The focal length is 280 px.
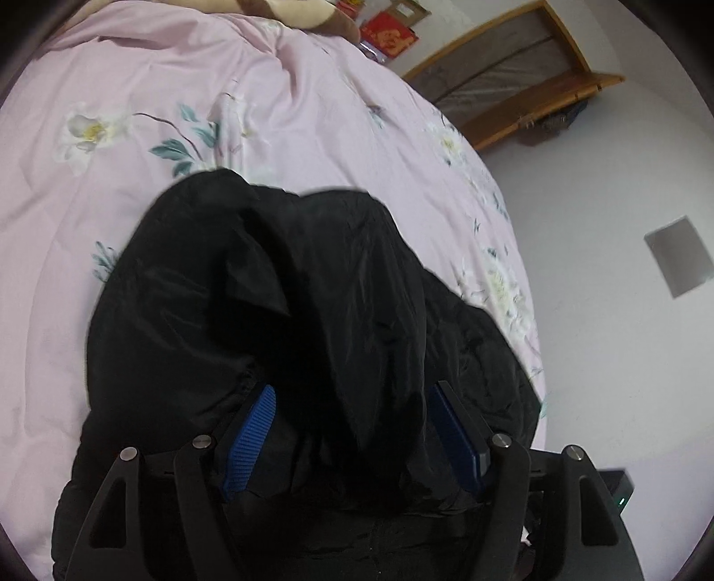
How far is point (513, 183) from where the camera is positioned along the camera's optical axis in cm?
165.0

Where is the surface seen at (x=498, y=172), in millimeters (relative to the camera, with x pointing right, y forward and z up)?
(1179, 1816, 1136)

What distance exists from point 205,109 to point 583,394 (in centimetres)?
145.7

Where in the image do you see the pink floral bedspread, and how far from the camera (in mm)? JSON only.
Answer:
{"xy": [134, 179], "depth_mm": 145}

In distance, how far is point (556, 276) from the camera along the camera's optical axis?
46.32 inches

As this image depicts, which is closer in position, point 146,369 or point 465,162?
point 146,369

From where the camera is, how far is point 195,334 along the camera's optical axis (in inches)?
5.13

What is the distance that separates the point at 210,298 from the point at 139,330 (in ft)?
0.15

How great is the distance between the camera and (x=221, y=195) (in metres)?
0.14

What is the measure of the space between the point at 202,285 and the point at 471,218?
1.866 feet

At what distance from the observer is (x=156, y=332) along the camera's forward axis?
11.4cm

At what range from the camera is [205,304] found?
0.446ft

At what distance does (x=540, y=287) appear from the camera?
4.082ft

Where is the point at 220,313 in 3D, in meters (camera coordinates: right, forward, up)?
(-0.073, 0.140, -0.001)

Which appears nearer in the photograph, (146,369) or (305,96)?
(146,369)

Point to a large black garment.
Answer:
(285, 313)

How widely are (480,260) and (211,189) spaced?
45.7cm

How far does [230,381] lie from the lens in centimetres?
13.8

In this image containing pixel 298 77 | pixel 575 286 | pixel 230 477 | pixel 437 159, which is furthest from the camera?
pixel 575 286
